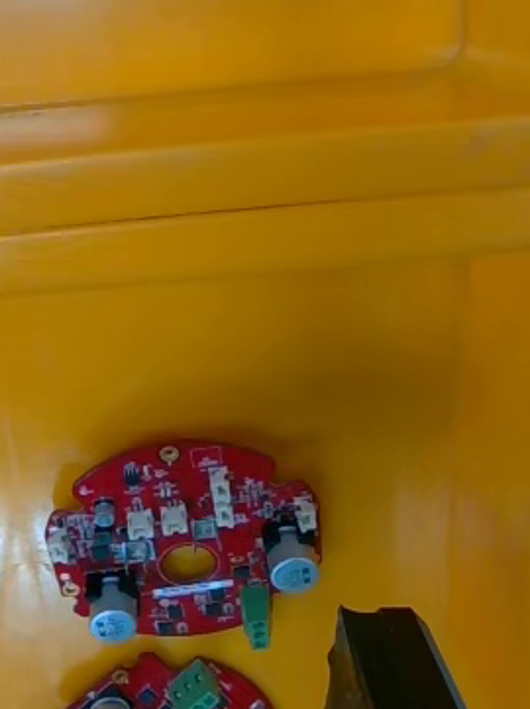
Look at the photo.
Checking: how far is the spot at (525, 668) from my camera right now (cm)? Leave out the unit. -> 24.8
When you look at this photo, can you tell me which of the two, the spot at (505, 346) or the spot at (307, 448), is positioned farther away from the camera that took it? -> spot at (307, 448)
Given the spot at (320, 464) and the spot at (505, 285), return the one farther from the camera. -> spot at (320, 464)
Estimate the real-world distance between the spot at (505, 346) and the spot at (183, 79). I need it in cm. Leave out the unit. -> 11.9
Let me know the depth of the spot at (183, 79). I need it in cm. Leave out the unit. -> 21.2
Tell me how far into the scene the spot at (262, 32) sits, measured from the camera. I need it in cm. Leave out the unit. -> 21.0
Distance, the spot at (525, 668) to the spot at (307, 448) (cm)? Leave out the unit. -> 8.9
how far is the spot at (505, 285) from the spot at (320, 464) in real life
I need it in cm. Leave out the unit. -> 8.8
